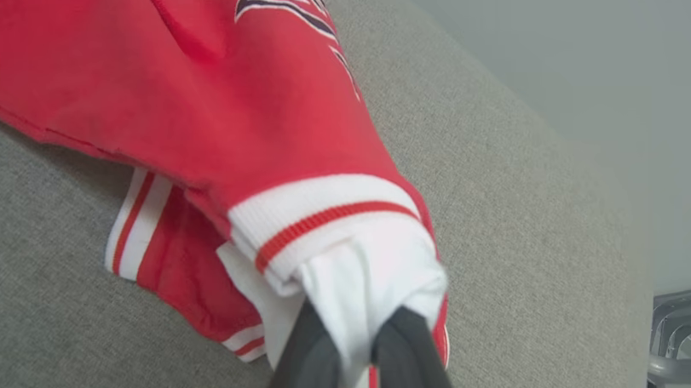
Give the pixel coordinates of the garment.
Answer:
(193, 64)

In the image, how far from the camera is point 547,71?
2.030ft

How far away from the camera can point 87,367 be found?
0.563 ft

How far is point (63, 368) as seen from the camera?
0.552ft

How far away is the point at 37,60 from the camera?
0.182 m

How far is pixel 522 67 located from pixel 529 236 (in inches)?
16.11

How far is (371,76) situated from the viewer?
0.300 meters

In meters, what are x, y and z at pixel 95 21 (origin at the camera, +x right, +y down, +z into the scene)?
(-0.114, -0.078, 0.187)

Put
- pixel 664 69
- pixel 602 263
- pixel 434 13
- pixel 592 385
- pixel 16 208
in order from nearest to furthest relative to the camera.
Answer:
pixel 16 208, pixel 592 385, pixel 602 263, pixel 664 69, pixel 434 13

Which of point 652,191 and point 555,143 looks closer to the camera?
point 555,143

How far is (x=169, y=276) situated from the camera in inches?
7.40

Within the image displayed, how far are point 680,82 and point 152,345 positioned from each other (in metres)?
0.673

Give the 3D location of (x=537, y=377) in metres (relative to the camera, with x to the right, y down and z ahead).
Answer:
(0.126, 0.121, 0.278)

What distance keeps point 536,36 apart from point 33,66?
60.4 cm

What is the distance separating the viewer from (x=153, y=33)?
0.559 feet

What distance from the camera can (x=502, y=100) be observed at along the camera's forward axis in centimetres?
37.8

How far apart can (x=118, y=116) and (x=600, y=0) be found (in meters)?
0.587

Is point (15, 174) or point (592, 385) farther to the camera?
point (592, 385)
